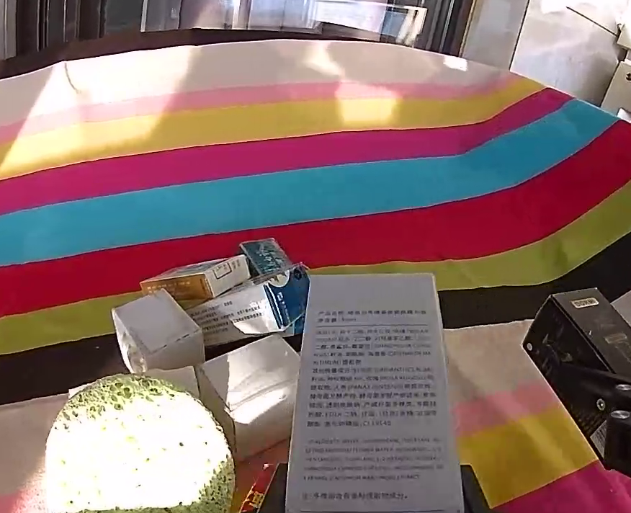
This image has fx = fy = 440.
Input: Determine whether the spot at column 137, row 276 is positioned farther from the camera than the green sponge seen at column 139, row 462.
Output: yes
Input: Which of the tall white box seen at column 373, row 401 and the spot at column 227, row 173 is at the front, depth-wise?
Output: The tall white box seen at column 373, row 401.
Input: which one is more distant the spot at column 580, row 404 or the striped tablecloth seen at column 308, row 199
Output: The more distant is the striped tablecloth seen at column 308, row 199.
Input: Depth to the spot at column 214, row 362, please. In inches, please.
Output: It's about 7.4 inches away.
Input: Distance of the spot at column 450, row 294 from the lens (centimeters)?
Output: The spot at column 450, row 294 sits about 32.8 centimeters away.
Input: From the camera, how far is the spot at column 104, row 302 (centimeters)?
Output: About 28.3 centimeters from the camera.
